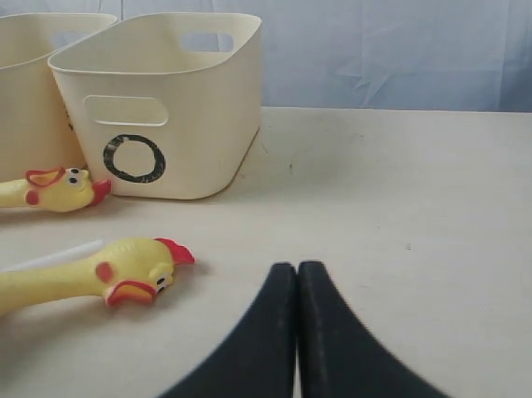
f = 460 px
Do I correct left or right to get aligned with the rubber chicken at pixel (61, 189)? Reply in plain English.
Relative to the end effector, the rubber chicken at pixel (61, 189) falls on the left.
how far till the fingertips are even with the rubber chicken at pixel (61, 189)
Reply in plain English.
For the fingertips to be even with the rubber chicken at pixel (61, 189), the arm must advance 31.5 cm.
